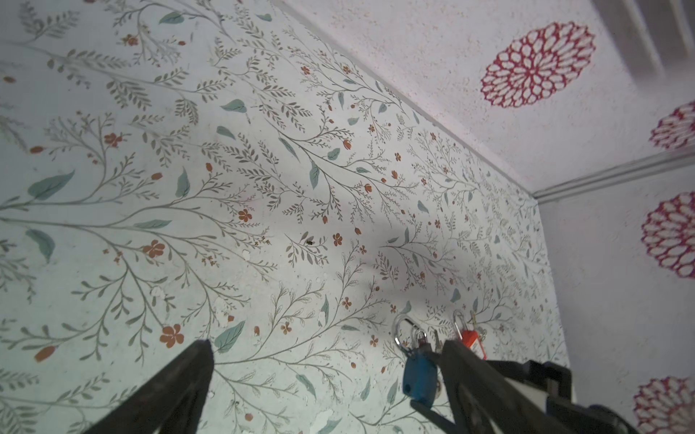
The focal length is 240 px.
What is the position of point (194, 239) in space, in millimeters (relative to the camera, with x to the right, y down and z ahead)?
(-134, 23, 248)

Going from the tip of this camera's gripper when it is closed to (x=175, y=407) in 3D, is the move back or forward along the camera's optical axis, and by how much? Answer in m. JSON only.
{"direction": "back", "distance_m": 0.021}

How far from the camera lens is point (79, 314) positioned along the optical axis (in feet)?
0.632

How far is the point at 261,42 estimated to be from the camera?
356 millimetres

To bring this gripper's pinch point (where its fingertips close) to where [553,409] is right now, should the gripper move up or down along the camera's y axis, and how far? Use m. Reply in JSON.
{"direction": "down", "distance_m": 0.043}

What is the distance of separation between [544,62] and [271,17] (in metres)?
0.510

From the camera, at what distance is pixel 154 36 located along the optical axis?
27.8 centimetres

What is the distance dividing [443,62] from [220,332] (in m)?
0.578

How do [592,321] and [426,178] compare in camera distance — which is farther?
[592,321]

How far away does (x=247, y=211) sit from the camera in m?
0.283

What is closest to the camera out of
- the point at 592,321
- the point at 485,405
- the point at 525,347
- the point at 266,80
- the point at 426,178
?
the point at 485,405

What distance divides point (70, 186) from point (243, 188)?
0.145 m

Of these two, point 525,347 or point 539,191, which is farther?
point 539,191

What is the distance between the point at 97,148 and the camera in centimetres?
22.5

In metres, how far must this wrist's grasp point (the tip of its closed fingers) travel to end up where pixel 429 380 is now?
0.193

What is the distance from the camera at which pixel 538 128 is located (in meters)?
0.595

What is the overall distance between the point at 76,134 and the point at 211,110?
124mm

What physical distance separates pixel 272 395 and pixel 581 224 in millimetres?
940

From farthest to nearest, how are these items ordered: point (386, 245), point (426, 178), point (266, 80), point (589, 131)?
point (589, 131) → point (426, 178) → point (386, 245) → point (266, 80)

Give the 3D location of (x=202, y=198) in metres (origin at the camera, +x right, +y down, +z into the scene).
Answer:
(-0.133, -0.016, 0.261)

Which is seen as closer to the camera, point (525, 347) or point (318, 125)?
point (318, 125)

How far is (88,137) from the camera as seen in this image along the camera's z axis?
22.4 cm

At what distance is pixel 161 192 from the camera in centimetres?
24.3

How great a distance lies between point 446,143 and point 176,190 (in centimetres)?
54.6

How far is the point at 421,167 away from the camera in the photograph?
0.486m

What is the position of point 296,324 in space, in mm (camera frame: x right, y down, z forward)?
(-35, 118, 279)

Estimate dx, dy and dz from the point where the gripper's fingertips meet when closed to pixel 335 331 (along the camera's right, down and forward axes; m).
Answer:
(0.011, 0.084, 0.207)
